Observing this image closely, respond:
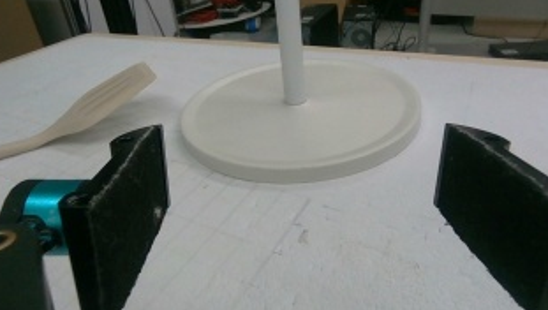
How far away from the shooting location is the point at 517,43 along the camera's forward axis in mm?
2037

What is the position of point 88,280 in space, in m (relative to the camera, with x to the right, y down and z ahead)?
(-0.032, 0.022, 0.066)

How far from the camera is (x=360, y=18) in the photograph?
173.0cm

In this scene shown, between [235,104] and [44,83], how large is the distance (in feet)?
1.010

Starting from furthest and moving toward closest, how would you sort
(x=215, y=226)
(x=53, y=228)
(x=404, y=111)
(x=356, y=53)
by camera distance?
(x=356, y=53) > (x=404, y=111) > (x=215, y=226) > (x=53, y=228)

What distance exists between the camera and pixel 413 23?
2.716 metres

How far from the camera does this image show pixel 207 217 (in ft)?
0.788

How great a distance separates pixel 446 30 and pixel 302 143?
8.575 feet

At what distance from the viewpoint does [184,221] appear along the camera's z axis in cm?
24.0

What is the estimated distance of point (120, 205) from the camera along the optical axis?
0.245 ft

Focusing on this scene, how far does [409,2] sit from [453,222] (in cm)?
294.0

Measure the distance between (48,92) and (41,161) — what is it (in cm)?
18.5

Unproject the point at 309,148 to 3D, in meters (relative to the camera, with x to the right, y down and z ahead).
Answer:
(0.025, -0.005, 0.274)

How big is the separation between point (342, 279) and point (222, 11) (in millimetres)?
3073

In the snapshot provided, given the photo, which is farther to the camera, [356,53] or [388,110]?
[356,53]

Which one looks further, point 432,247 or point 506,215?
point 432,247

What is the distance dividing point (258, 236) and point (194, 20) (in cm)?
301.8

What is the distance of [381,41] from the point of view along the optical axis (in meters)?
2.377

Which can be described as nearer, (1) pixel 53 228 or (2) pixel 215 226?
(1) pixel 53 228

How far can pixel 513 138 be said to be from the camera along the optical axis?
0.913ft

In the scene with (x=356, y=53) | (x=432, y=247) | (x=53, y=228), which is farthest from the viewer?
(x=356, y=53)

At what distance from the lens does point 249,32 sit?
3020 millimetres

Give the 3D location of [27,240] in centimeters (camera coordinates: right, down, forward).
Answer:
(-3.8, 1.3, 5.9)
